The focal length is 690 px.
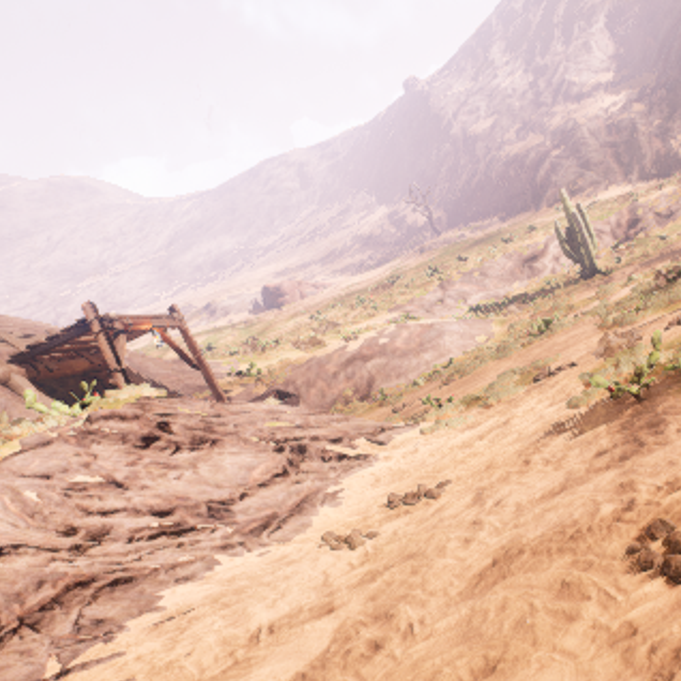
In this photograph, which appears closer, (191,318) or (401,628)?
(401,628)

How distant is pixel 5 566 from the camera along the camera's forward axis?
6.46 metres

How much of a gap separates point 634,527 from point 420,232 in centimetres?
7509

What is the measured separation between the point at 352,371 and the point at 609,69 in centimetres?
6725

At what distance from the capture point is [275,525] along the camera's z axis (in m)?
7.81

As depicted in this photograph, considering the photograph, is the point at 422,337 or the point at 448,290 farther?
the point at 448,290

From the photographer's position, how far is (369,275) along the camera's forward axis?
6854cm

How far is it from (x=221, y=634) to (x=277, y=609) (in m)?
0.47

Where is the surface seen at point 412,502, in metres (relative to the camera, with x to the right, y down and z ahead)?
(0.81, 1.78, 7.35)

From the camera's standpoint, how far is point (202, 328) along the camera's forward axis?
235 ft

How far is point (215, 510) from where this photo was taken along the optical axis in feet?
26.6

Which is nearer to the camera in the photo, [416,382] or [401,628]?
[401,628]

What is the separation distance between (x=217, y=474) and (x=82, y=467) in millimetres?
1503

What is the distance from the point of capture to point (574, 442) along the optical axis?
264 inches

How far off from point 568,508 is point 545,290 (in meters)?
28.9

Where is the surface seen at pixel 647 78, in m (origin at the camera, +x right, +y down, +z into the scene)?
(30.39, -25.73, 65.09)

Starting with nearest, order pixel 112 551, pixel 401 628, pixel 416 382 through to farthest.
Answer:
pixel 401 628 < pixel 112 551 < pixel 416 382

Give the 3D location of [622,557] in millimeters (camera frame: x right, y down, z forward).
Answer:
(1684, 1303, 3794)

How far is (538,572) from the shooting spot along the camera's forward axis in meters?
4.19

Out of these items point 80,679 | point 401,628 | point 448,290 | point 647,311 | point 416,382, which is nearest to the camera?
point 401,628

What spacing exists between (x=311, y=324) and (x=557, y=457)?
35.9 m

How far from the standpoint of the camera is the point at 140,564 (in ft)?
22.6

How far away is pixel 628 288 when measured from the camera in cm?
1925
